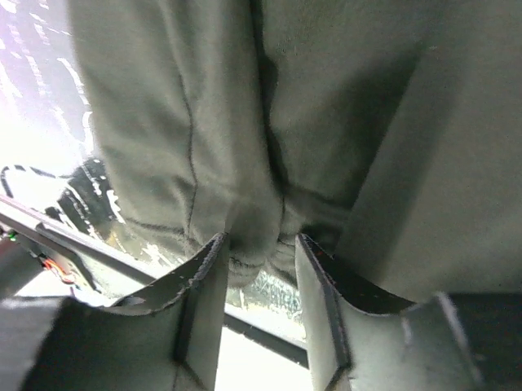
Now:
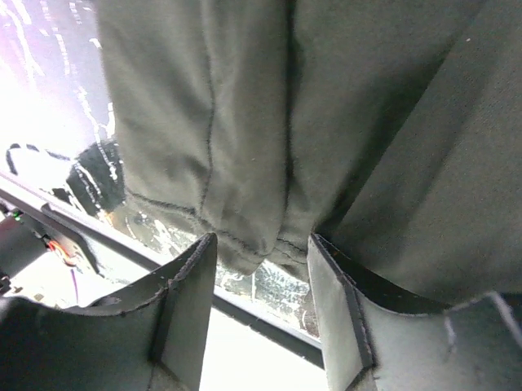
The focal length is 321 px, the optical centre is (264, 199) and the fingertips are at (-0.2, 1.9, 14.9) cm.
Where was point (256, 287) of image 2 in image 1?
[250, 297]
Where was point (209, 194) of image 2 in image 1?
[195, 211]
